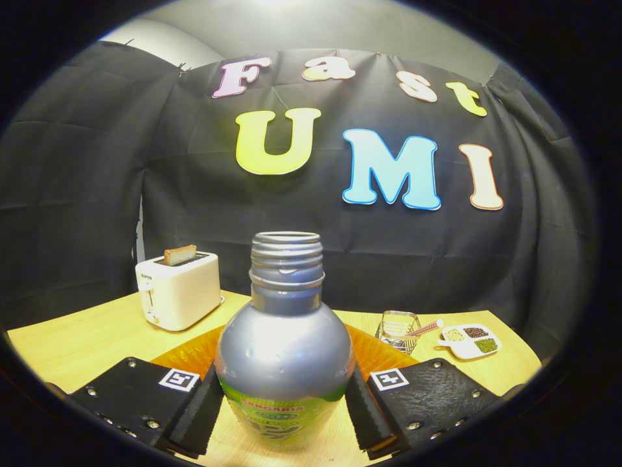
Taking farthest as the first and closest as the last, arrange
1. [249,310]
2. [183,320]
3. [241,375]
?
[183,320] → [249,310] → [241,375]

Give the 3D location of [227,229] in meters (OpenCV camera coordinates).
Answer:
(-0.290, -0.019, 0.705)

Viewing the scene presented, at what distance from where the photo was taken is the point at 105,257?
609 millimetres

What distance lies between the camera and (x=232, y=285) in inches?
27.83

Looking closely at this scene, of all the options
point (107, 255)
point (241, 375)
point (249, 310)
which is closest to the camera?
point (241, 375)

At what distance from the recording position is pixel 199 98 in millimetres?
722

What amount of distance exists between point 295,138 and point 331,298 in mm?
622

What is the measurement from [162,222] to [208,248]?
0.945ft

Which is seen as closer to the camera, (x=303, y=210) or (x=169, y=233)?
(x=303, y=210)

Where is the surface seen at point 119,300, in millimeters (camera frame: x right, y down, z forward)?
(-584, 235, 422)

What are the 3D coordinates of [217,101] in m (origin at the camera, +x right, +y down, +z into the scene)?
(-0.391, -0.690, 0.707)

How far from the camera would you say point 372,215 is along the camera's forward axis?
0.632 m

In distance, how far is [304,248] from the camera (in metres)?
0.080

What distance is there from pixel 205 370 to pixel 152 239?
0.965 m

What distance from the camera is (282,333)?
0.236 ft

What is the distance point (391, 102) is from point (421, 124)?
14.4 cm

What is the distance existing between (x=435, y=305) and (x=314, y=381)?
0.721 meters

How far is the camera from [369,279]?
2.087ft

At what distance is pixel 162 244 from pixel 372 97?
109.4 cm

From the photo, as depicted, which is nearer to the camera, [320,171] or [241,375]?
[241,375]

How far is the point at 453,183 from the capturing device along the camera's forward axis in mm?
586

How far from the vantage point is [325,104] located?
0.642 m

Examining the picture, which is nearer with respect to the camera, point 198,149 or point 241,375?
point 241,375
